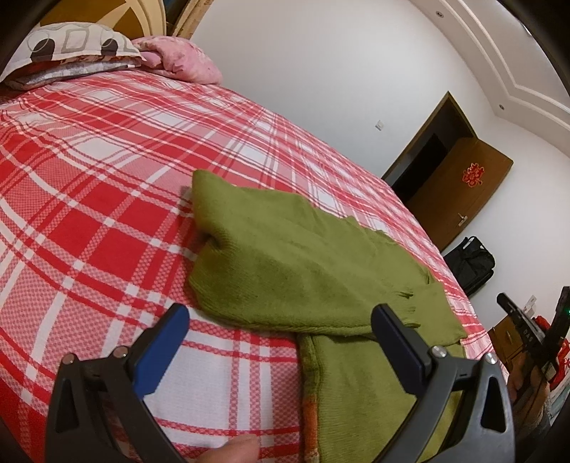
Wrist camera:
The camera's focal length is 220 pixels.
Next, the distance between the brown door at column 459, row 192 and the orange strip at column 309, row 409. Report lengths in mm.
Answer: 2974 millimetres
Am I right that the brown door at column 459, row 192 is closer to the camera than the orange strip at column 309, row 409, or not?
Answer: No
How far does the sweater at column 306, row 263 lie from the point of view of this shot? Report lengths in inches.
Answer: 6.3 inches
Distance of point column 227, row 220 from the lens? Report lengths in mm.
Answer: 137 millimetres
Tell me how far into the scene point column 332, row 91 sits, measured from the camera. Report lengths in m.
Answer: 1.616 metres
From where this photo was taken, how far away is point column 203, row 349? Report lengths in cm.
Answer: 10.1 centimetres
